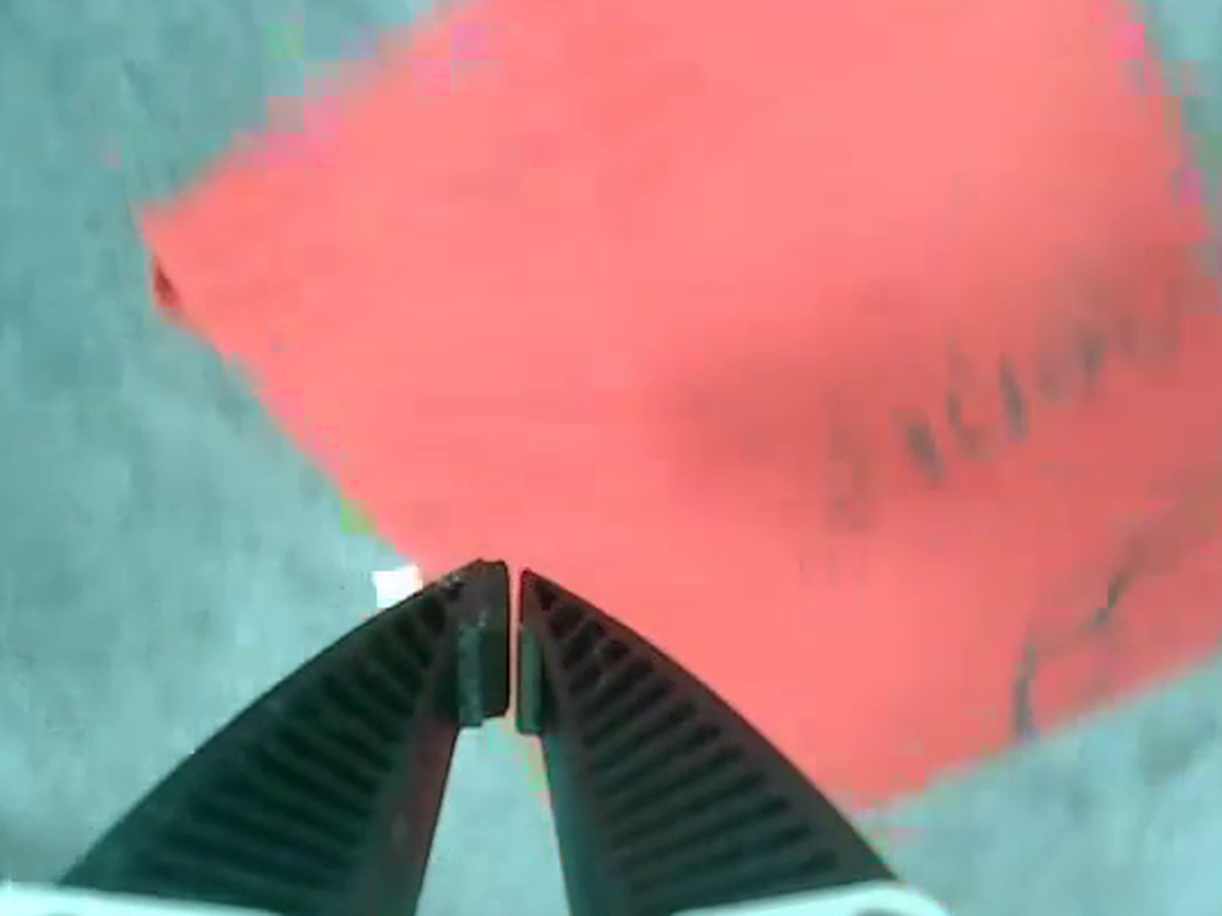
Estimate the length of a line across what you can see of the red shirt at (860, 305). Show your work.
Physical size ~ 16.4 cm
Edge pixels: (377, 530), (1185, 155)
Size in pixels = sqrt((1185 - 377)**2 + (530 - 155)**2) = 891 px
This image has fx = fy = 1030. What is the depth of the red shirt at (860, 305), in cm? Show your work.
Distance from the camera = focal length * physical size / size in pixels = 1030 * 16.4 / 891 = 19.0 cm
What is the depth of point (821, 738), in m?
0.242
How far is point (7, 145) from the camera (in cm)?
18.0
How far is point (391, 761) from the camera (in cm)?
9.6
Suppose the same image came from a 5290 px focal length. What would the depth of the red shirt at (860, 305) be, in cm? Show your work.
Distance from the camera = focal length * physical size / size in pixels = 5290 * 16.4 / 891 = 97.4 cm
